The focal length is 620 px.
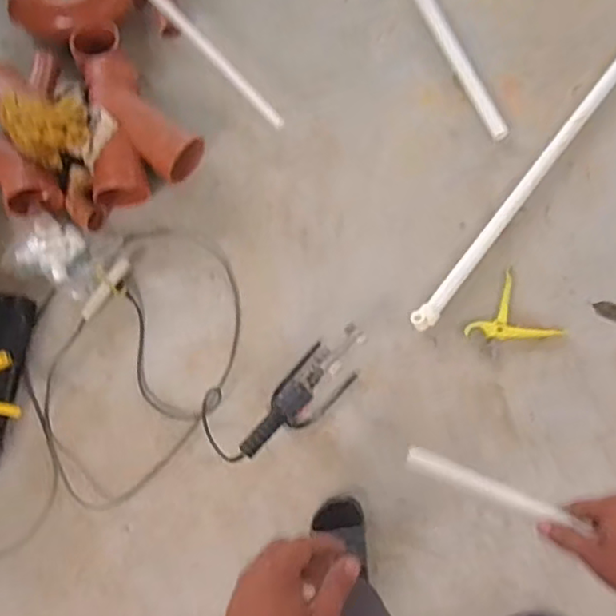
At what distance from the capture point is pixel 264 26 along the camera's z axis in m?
1.467

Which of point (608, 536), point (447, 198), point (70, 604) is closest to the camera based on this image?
point (608, 536)

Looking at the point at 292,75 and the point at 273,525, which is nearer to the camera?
the point at 273,525

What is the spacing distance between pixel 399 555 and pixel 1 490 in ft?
2.588

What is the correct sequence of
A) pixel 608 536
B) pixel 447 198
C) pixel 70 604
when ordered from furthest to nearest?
pixel 447 198, pixel 70 604, pixel 608 536

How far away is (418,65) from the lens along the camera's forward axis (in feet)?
4.776

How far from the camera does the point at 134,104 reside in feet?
4.213

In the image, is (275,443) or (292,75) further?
(292,75)

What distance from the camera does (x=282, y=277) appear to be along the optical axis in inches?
52.33

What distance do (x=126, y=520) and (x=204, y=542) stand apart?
0.521 feet

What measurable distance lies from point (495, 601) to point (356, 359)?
527mm

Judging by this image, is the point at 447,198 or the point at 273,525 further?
the point at 447,198

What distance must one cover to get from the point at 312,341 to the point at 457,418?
0.331 metres

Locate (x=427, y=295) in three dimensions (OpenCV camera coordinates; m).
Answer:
(0.252, -0.028, 1.314)

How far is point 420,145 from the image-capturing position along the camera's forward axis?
55.83 inches

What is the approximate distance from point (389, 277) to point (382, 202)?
0.178 meters

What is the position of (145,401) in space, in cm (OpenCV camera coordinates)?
(-33.2, 19.1, 124.6)

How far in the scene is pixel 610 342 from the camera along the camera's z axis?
130.1 cm

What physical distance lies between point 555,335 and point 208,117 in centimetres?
92.1

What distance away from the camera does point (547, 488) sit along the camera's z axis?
49.17 inches

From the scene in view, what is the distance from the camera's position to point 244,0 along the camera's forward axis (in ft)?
4.870

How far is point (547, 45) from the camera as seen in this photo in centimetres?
148.1

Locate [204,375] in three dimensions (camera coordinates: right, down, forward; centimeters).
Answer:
(-21.4, 14.1, 127.0)
